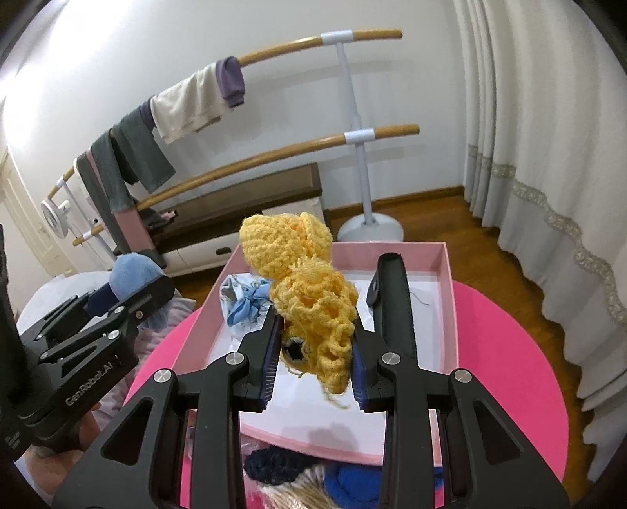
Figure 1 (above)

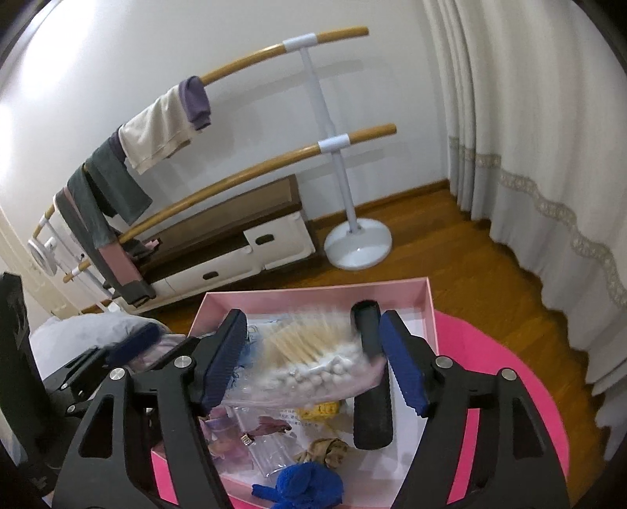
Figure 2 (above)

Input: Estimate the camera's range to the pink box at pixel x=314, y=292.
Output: around 26.7 cm
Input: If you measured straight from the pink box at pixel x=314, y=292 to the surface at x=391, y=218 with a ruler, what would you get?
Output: around 137.0 cm
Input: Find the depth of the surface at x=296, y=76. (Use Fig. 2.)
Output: around 100.0 cm
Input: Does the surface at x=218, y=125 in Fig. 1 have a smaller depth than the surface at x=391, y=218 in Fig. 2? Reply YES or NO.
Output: YES
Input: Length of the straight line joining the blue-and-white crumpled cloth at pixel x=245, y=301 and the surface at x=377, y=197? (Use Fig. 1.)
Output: around 153.4 cm
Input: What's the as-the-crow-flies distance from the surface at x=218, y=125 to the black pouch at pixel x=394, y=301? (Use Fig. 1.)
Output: around 140.0 cm
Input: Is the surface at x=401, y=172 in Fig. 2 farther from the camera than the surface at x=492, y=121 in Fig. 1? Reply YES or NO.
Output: YES
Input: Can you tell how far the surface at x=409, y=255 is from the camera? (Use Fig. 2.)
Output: around 125.6 cm
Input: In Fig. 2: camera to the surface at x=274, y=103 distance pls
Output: around 108.9 cm
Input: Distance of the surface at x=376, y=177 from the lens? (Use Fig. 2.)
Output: around 148.5 cm
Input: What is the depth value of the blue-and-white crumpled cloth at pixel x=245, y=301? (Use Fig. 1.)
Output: around 24.3 cm
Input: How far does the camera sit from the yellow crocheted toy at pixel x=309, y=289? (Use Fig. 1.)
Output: around 9.7 cm
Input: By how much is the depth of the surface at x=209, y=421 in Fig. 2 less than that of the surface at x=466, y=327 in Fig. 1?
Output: 4.7 cm
